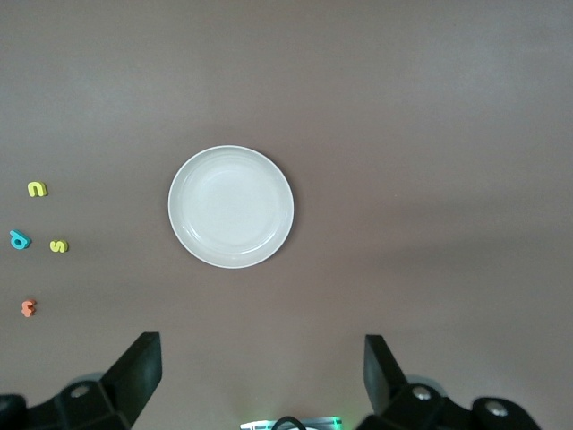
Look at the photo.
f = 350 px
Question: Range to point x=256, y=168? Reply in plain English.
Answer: Point x=256, y=168 lies at roughly 54.6cm from the camera.

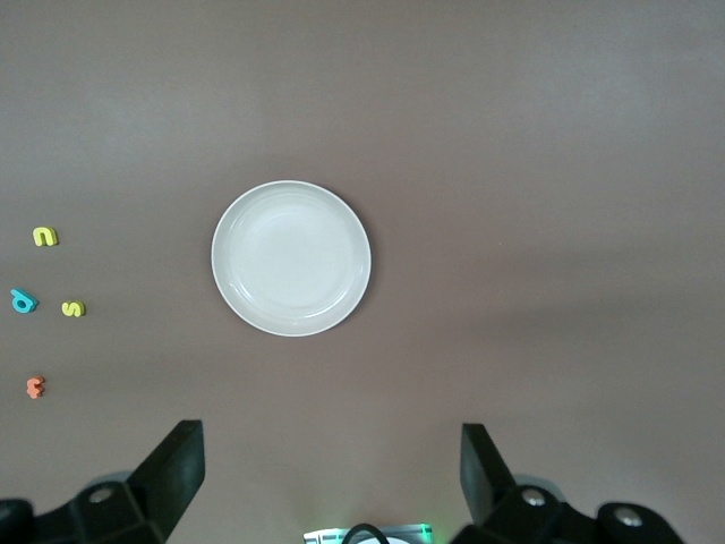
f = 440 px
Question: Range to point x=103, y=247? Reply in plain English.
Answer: Point x=103, y=247 lies at roughly 56.7cm from the camera.

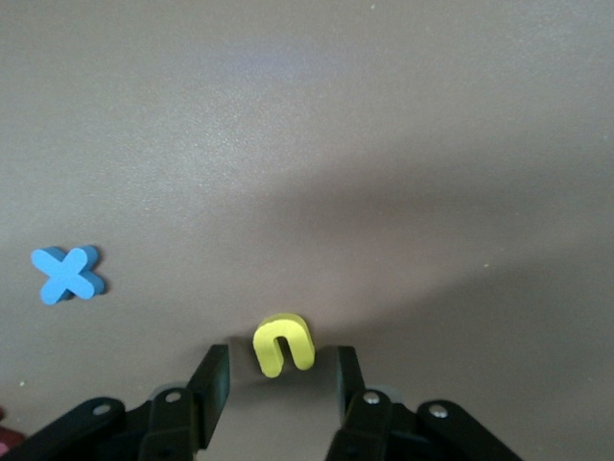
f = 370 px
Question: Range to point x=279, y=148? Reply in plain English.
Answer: Point x=279, y=148 lies at roughly 15.0cm from the camera.

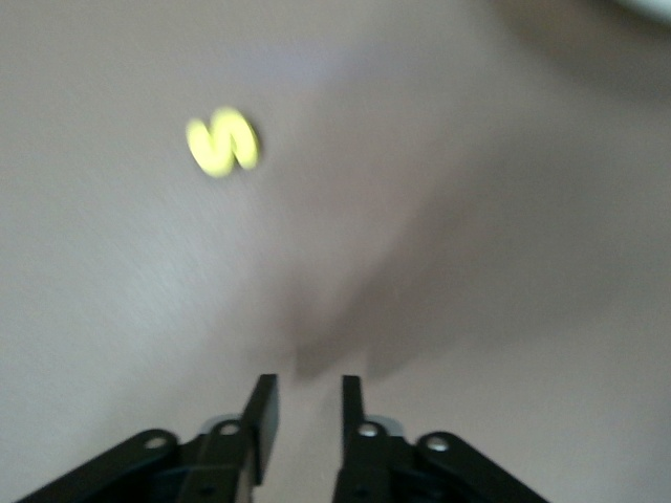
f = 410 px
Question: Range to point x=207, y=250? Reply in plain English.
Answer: Point x=207, y=250 lies at roughly 17.2cm from the camera.

